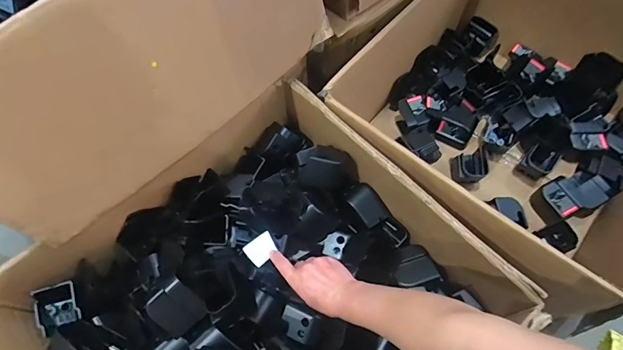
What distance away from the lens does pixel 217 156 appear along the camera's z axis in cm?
70.8

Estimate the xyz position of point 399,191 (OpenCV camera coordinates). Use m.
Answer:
(0.137, 0.026, 0.606)

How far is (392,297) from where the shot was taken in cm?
40.8

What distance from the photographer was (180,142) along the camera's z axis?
0.585 metres

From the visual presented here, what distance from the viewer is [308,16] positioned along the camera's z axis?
0.609 meters

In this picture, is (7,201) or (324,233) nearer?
(7,201)

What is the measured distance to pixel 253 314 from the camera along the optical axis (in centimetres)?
60.5

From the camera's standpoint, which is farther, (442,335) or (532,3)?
(532,3)

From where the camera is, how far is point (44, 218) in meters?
0.510

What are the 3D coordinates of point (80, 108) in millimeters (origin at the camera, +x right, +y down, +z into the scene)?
(-276, -79, 462)

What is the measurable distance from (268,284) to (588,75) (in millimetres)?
839

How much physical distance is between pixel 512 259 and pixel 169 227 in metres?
0.574

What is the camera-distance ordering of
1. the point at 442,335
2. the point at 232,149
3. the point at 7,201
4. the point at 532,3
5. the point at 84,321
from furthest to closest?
1. the point at 532,3
2. the point at 232,149
3. the point at 84,321
4. the point at 7,201
5. the point at 442,335

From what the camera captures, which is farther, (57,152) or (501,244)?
(501,244)

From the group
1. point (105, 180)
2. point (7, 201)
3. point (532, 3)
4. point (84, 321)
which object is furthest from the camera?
point (532, 3)

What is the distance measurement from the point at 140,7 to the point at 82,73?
0.102m

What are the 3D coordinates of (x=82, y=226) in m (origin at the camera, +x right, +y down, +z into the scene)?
(-0.325, 0.073, 0.550)

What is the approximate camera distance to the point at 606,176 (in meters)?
0.813

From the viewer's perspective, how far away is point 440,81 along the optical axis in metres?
0.943

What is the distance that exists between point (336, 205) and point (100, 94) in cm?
39.4

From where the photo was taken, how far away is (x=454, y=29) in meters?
1.015

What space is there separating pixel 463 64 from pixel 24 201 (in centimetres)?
93.9

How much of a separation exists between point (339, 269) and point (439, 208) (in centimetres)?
17.1
